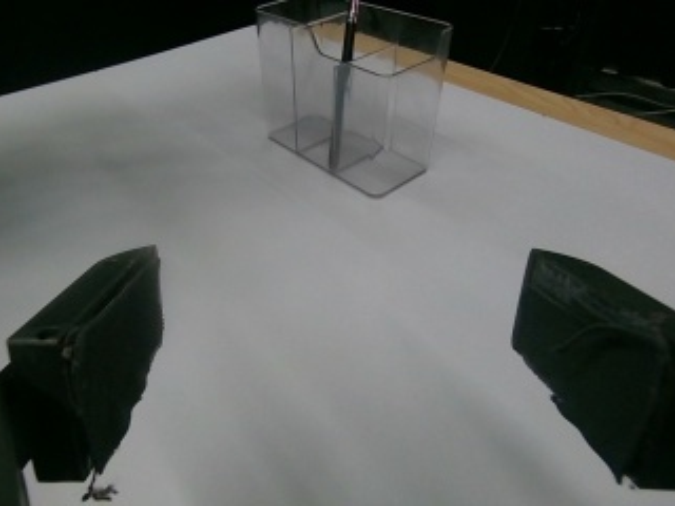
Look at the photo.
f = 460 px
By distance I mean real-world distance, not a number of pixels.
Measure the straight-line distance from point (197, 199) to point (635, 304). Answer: The vector from point (197, 199) to point (635, 304) has a length of 11.2 inches.
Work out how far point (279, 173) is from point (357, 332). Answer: In the real scene, point (279, 173) and point (357, 332) are separated by 6.0 inches, point to point.
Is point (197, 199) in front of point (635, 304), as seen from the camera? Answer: no
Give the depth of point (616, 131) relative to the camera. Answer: Point (616, 131) is at a depth of 16.9 inches.
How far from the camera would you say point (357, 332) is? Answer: The distance from the camera to point (357, 332) is 9.2 inches.
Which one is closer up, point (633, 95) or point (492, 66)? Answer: Measured from the camera, the closer of point (633, 95) and point (492, 66) is point (492, 66).
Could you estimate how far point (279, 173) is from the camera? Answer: Point (279, 173) lies at roughly 13.4 inches from the camera.
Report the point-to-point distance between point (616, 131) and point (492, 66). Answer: The vector from point (616, 131) to point (492, 66) has a length of 47.0 inches.
